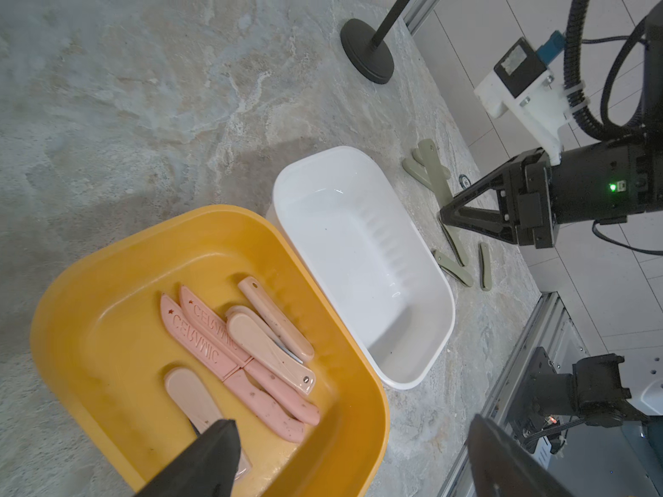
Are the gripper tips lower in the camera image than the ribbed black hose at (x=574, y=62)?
yes

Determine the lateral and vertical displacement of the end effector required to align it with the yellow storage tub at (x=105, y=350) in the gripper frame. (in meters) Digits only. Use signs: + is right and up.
(-0.18, -0.06)

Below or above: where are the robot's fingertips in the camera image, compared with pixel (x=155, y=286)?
below

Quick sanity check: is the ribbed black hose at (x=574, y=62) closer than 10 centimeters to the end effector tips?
no

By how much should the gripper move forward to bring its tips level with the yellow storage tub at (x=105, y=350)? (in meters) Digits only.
0.09

